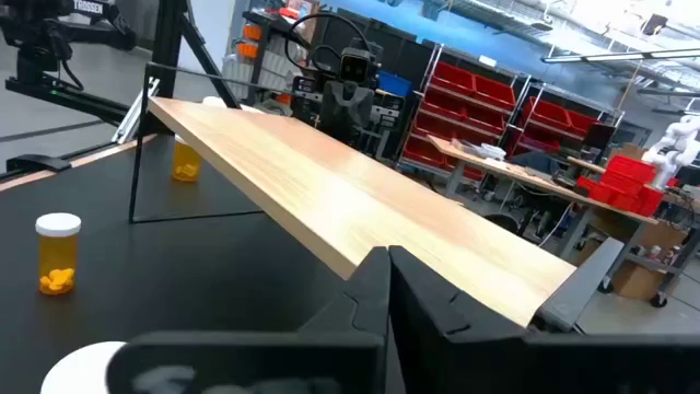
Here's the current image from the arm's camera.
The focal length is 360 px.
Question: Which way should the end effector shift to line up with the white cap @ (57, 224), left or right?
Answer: The lateral correction needed for the white cap @ (57, 224) is to the left.

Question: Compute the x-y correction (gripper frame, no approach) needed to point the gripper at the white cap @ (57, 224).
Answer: To line the gripper up with the white cap @ (57, 224) in its own frame, it should move 233 millimeters left and 56 millimeters down.

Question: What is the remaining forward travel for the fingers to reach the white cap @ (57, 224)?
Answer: The approach depth from the fingertips to the white cap @ (57, 224) is about 146 millimeters.

